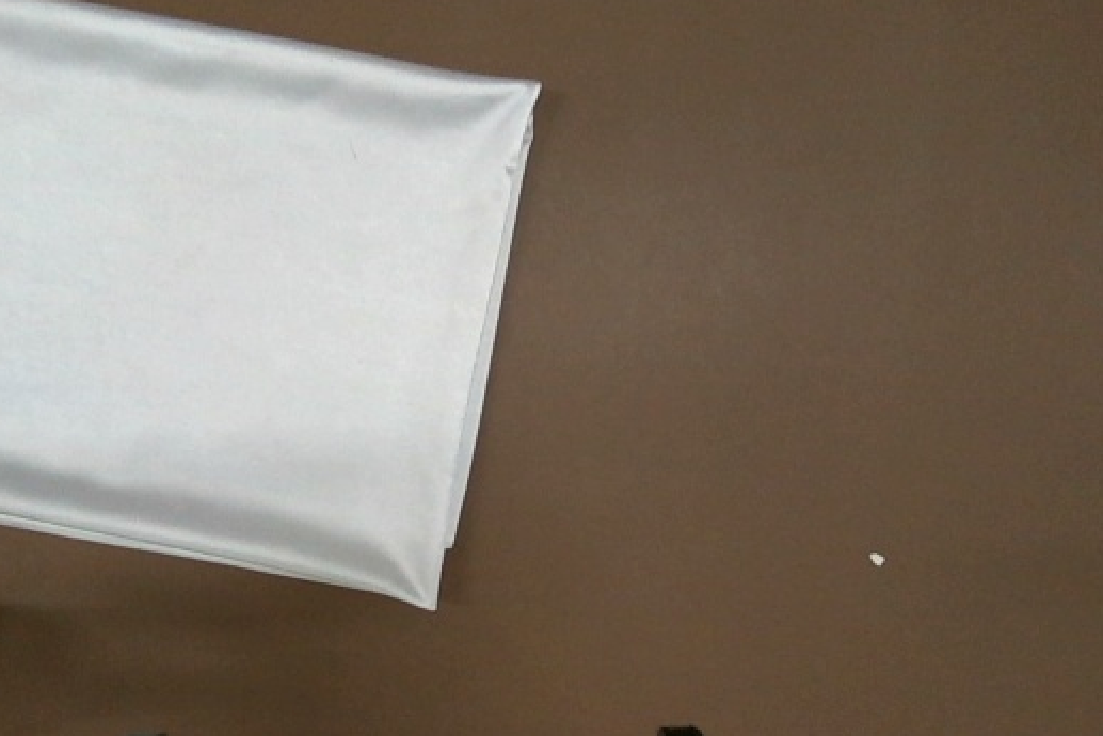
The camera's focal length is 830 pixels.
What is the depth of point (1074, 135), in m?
0.532
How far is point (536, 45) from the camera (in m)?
0.532
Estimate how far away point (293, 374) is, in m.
0.554
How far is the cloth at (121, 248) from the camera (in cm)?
55.0
